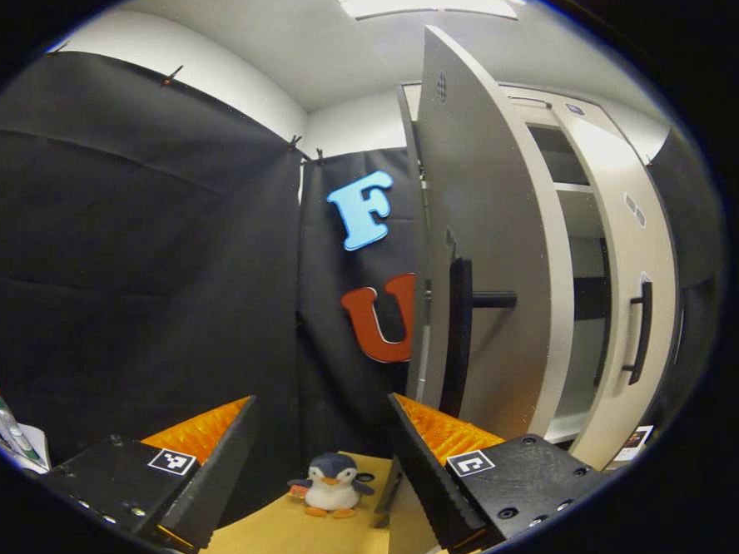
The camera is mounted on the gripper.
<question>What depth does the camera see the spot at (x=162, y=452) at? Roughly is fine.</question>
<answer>5 centimeters</answer>
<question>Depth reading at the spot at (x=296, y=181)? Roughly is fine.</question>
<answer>105 centimeters</answer>
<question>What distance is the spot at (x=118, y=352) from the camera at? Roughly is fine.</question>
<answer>37 centimeters</answer>
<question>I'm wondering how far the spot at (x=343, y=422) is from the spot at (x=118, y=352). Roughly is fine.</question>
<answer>88 centimeters</answer>
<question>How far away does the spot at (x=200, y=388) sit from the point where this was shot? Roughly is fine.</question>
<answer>56 centimeters</answer>
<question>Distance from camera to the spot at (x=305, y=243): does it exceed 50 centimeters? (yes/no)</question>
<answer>Yes</answer>
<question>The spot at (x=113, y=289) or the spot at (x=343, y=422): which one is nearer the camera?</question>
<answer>The spot at (x=113, y=289)</answer>
